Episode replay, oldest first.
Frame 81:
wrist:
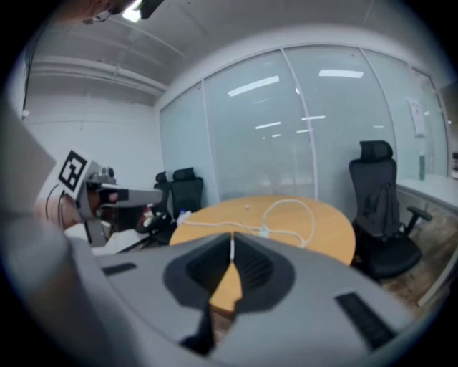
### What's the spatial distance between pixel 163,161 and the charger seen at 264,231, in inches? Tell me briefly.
Straight-line distance, pixel 163,161 to the charger seen at 264,231: 81.3 inches.

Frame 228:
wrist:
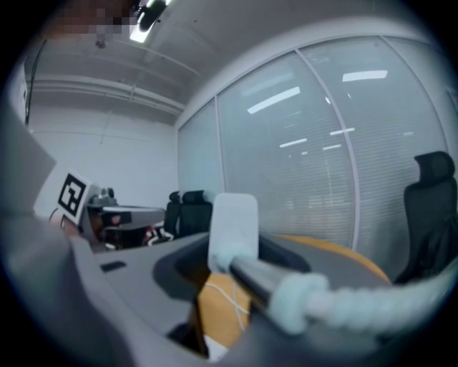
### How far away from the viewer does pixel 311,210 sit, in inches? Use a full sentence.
Along the camera's viewing axis, pixel 311,210 is 24.3 inches out.

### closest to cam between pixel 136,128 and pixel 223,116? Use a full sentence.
Of pixel 136,128 and pixel 223,116, the camera is closer to pixel 223,116.

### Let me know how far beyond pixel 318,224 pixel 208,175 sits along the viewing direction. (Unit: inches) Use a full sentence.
Along the optical axis, pixel 208,175 is offset behind pixel 318,224 by 27.9 inches.

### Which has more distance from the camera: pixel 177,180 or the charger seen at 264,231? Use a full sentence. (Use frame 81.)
As for the charger seen at 264,231 and pixel 177,180, the farther away is pixel 177,180.

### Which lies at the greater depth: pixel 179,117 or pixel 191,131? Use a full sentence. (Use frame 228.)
For pixel 179,117 versus pixel 191,131, the deeper object is pixel 179,117.

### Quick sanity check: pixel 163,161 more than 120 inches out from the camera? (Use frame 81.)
No.

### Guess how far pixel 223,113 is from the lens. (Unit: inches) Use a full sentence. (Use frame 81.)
Pixel 223,113 is at a depth of 44.4 inches.

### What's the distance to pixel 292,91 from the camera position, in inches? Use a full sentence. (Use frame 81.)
Relative to the camera, pixel 292,91 sits at a depth of 30.8 inches.

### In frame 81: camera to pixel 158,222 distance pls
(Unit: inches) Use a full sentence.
From the look of it, pixel 158,222 is 52.0 inches from the camera.

